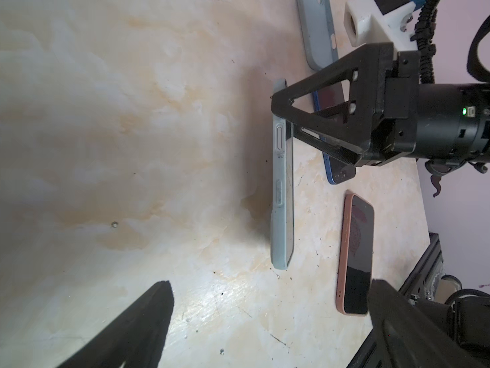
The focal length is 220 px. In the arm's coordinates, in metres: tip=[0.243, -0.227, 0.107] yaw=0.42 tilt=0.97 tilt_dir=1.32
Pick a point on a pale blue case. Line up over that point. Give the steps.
Pale blue case: pixel (318, 30)
Spot straight below the gripper: (182, 265)
Gap right in the image ≈ 0.180 m
Gap up in the image ≈ 0.300 m
Image right, in the arm's axes = (cos(yaw), sin(yaw)) = (cos(0.42), sin(0.42)) = (0.913, 0.408)
Image up, in the arm's axes = (-sin(yaw), cos(yaw)) = (-0.408, 0.913)
Move = gap right * image right + gap up * image up = 0.180 * (0.913, 0.408) + 0.300 * (-0.408, 0.913) = (0.042, 0.347) m
New position = tip + move = (0.243, -0.227) + (0.042, 0.347) = (0.285, 0.120) m
Length of the move = sqrt(0.042^2 + 0.347^2) = 0.350 m
Lined up before the move (within 0.02 m)? 0.350 >= 0.02, so no
